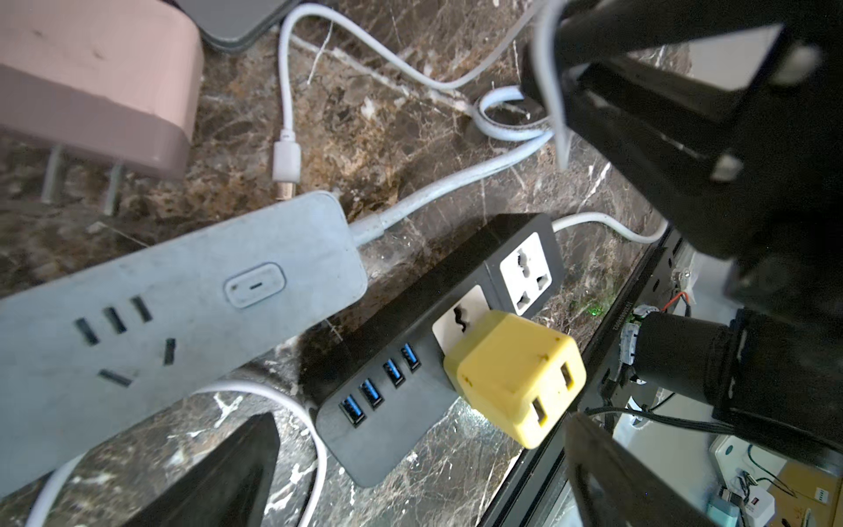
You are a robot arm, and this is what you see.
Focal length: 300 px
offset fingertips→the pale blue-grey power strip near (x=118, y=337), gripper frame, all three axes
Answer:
Left by 86 millimetres, up by 32 millimetres, forward by 4 millimetres.
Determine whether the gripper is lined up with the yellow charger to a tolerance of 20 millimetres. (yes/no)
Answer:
No.
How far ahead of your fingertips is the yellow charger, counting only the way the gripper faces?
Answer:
26 millimetres.
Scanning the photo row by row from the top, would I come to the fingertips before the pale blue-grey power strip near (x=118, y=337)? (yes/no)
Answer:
No.
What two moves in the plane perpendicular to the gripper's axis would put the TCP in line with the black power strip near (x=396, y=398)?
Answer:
Left by 9 millimetres, down by 21 millimetres.
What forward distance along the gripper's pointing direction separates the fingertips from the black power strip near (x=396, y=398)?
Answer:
29 millimetres.
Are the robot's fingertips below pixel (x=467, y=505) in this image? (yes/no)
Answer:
No.
